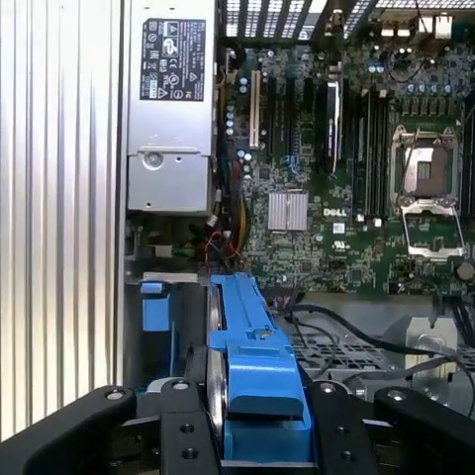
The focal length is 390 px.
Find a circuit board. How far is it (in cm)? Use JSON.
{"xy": [358, 178], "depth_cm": 44.6}
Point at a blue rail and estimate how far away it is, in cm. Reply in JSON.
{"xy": [254, 367], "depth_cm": 9.8}
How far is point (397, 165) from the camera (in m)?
0.447
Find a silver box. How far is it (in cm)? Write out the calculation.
Position in the image: (172, 110)
Opposite edges: (127, 104), (210, 107)
Apparent size = √((210 - 127)² + (107 - 104)²) = 83 px
Physical size ≈ 6.5 cm
Depth = focal length · physical size / apparent size = 390 · 6.5 / 83 = 30.5 cm
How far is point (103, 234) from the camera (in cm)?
48.6
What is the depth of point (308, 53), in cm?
45.1
